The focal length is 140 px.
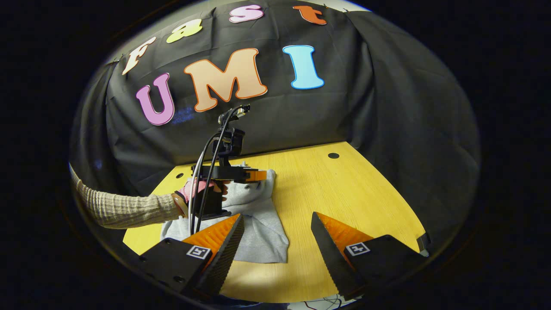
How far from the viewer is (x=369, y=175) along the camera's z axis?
0.468 meters

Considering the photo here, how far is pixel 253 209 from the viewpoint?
0.395 m

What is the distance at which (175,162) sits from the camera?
716 mm

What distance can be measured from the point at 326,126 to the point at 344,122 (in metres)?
0.122

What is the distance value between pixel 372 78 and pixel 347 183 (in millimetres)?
749

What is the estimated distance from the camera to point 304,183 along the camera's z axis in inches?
19.24

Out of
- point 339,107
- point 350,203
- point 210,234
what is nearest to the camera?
point 210,234

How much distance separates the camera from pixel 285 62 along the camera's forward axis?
51.9cm

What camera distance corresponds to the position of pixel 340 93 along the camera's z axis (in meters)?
0.610

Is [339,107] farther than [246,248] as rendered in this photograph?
Yes

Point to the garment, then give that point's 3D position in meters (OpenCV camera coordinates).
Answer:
[265,234], at (-0.027, 0.223, 0.307)

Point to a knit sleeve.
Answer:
(125,209)

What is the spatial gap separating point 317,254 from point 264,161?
1.677 ft

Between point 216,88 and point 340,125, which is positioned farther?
point 340,125

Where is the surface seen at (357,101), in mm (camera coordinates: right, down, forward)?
(481, -379, 639)

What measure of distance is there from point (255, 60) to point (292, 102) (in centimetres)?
31.0

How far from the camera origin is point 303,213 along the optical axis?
0.367 metres

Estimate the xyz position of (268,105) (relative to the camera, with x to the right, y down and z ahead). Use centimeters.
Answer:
(-3.5, -29.4, 62.2)

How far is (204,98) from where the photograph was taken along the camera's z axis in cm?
53.9
